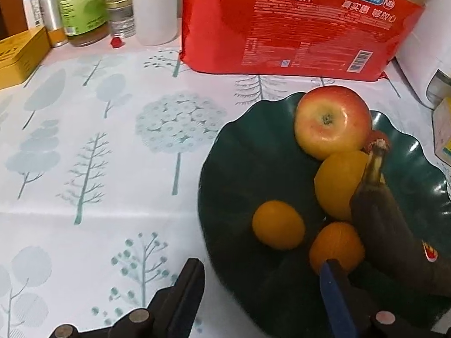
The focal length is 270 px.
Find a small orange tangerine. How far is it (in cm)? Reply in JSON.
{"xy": [337, 247], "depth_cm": 16.0}
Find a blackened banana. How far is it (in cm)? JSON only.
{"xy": [400, 247], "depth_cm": 15.1}
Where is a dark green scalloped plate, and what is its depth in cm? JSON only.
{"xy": [243, 164], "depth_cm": 21.3}
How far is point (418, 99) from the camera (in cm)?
35.2
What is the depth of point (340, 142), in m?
0.201
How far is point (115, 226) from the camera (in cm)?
18.2
